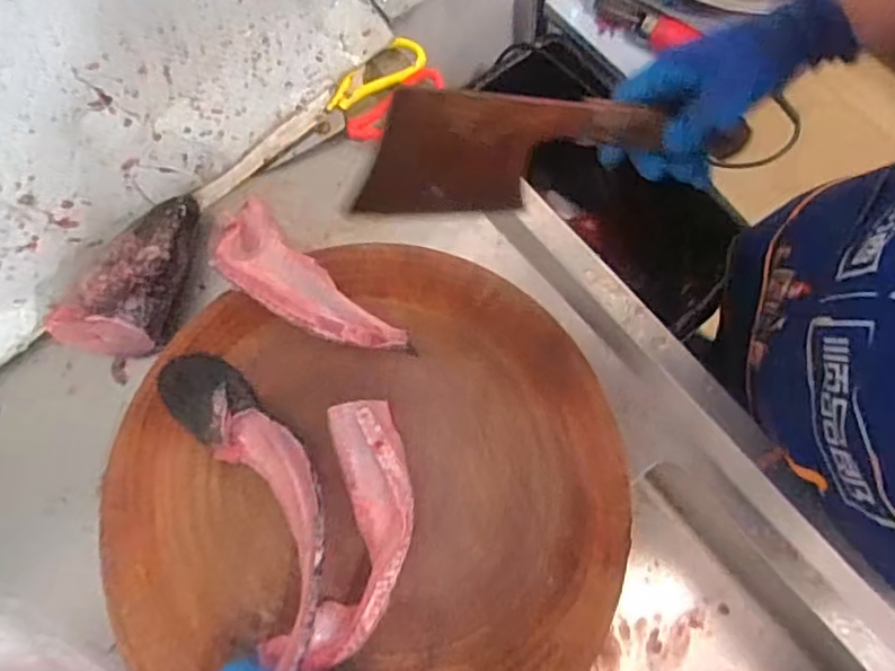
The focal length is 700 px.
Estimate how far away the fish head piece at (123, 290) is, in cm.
64.7
